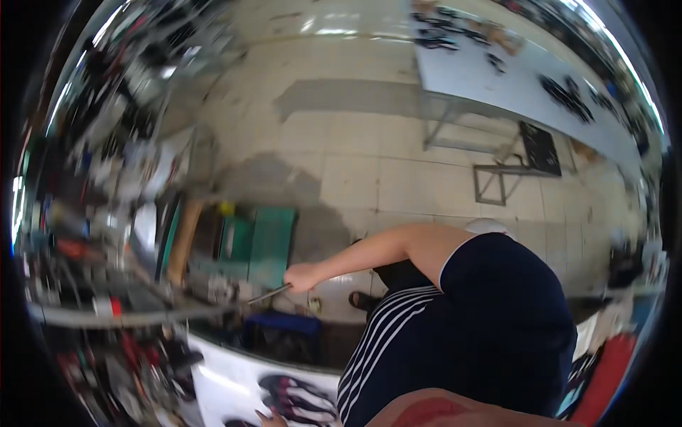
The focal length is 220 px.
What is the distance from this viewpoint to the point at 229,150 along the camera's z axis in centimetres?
149.7

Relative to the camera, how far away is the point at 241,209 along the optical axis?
1314 millimetres

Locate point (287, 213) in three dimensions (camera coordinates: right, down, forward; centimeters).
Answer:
(-35.3, 6.8, 129.9)

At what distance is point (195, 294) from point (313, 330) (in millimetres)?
976

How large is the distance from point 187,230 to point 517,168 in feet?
6.043

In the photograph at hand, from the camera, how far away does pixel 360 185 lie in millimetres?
1445

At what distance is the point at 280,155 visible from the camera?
1.519 m

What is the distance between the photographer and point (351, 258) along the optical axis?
417 millimetres

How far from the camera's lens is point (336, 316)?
1226 mm

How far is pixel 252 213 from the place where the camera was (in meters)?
1.302

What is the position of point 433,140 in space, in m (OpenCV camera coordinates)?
(0.620, -0.434, 1.403)

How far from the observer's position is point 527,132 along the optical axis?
783mm

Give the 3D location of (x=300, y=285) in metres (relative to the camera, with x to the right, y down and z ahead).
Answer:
(-0.101, 0.188, 0.457)

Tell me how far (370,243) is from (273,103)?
5.910ft

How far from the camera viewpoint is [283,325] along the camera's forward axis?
41.68 inches
